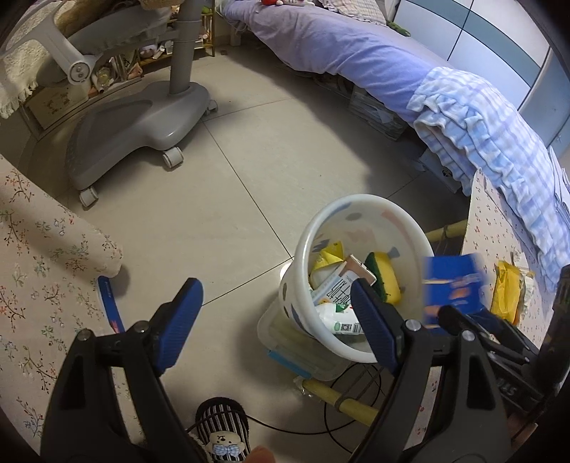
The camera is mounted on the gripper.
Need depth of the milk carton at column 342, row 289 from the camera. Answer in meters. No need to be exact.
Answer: About 0.26 m
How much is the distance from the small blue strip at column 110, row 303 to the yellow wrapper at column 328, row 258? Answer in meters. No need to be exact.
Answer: About 0.49 m
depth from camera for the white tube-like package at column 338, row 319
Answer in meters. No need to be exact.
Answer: About 0.23 m
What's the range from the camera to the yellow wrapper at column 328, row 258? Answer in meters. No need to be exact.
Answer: About 0.31 m
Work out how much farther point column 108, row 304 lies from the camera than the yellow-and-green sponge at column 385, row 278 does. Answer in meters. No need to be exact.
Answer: About 0.11 m
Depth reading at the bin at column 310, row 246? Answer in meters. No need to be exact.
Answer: About 0.20 m
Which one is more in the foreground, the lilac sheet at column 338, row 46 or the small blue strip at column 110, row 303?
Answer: The small blue strip
